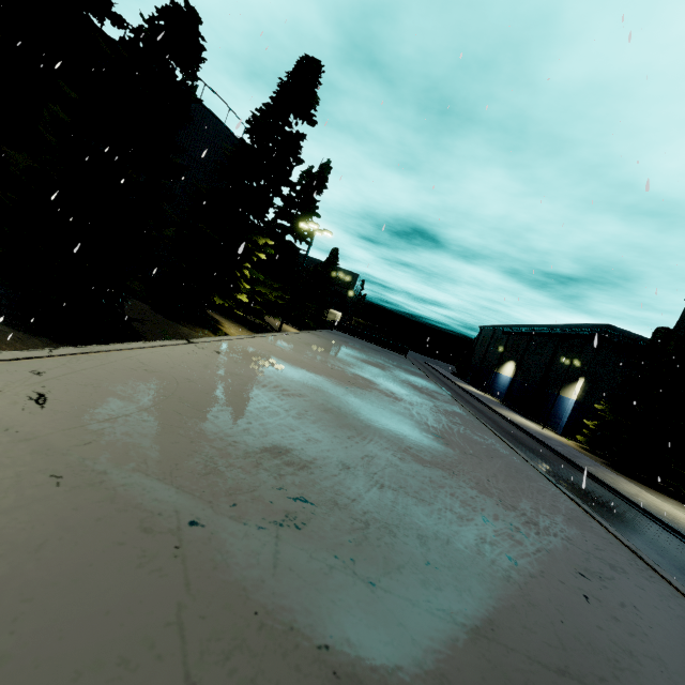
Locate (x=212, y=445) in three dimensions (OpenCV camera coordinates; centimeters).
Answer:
(-38, 30, 100)

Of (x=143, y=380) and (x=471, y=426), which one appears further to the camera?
(x=471, y=426)

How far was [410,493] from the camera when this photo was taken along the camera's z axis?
117 cm

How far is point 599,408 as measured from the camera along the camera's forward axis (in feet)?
137

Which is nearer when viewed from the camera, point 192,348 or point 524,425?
point 192,348

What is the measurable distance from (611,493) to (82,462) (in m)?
31.0

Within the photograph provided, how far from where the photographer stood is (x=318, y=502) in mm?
916

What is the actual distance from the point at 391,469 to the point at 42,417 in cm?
109

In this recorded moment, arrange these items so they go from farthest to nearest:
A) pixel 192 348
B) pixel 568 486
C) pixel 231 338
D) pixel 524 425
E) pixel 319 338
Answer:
pixel 524 425 → pixel 568 486 → pixel 319 338 → pixel 231 338 → pixel 192 348

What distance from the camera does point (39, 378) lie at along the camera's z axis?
3.33 feet

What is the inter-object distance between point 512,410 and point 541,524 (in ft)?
210

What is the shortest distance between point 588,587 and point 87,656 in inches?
48.4

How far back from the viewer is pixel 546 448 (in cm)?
3184

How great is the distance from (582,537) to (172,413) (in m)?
1.62

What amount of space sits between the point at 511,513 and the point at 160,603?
128 cm

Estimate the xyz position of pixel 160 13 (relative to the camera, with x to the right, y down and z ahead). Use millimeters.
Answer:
(-6111, -11021, 11469)

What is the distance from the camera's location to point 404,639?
1.95 feet

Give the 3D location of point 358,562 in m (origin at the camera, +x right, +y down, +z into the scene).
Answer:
(0.03, 0.48, 0.74)

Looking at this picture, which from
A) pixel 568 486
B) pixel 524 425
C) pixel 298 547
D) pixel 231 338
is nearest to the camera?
pixel 298 547

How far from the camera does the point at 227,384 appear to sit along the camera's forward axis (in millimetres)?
1602

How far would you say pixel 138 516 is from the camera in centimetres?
65

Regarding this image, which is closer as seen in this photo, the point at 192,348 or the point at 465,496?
the point at 465,496

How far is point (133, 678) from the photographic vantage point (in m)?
0.41
